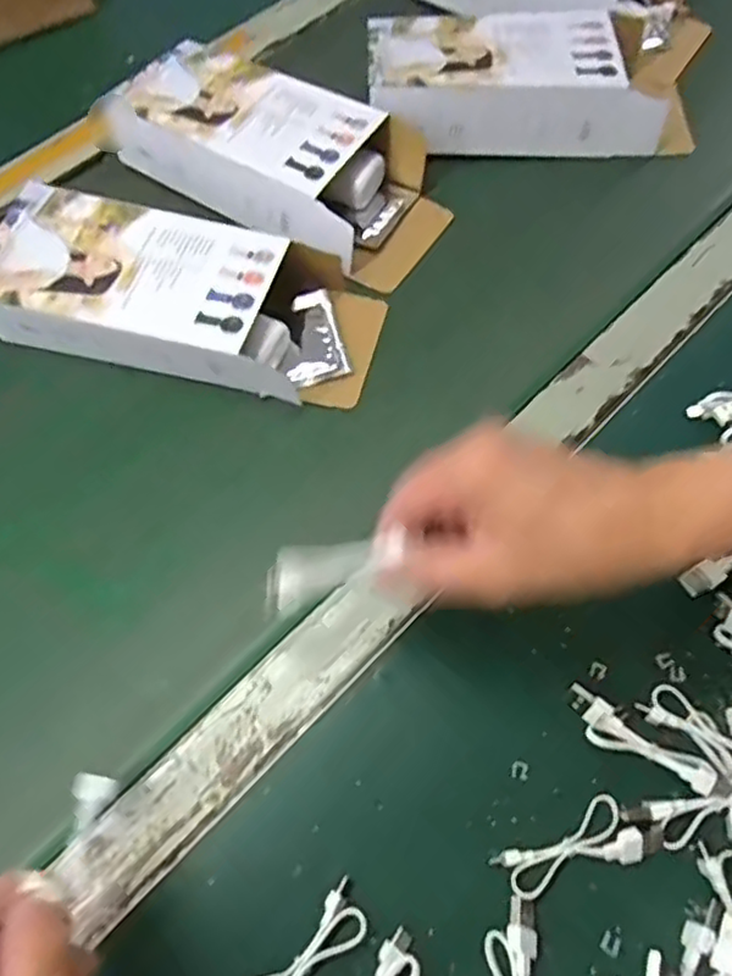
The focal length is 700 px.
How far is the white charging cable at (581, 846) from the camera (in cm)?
32.3
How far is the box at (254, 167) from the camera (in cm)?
52.8
